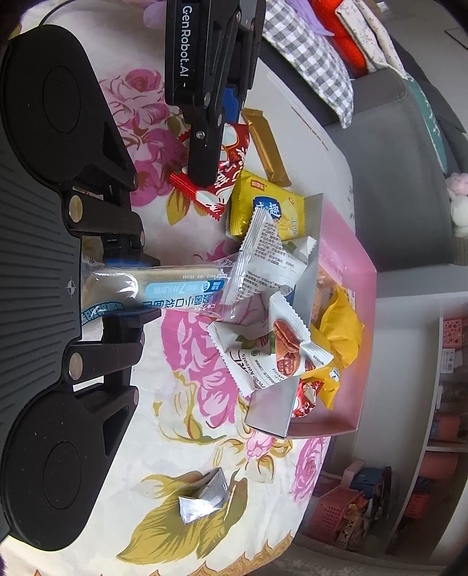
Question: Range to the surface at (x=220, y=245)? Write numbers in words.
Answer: Nine inches

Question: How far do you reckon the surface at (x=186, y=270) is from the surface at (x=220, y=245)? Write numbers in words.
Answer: Four inches

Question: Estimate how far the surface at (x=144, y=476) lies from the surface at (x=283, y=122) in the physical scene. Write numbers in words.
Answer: Seventeen inches

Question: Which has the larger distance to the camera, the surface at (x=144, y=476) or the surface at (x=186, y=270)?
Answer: The surface at (x=144, y=476)

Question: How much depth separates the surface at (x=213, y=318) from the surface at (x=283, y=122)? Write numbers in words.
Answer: Four inches

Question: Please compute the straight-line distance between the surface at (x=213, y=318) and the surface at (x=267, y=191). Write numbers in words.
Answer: Five inches

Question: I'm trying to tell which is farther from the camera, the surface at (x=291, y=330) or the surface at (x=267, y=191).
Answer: The surface at (x=267, y=191)

